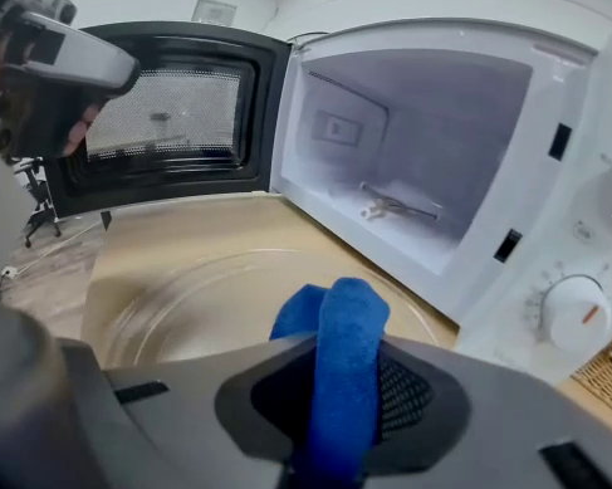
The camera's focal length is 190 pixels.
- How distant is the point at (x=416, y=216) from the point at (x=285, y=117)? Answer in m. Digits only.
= 0.26
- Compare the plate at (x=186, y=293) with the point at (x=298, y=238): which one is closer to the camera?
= plate at (x=186, y=293)
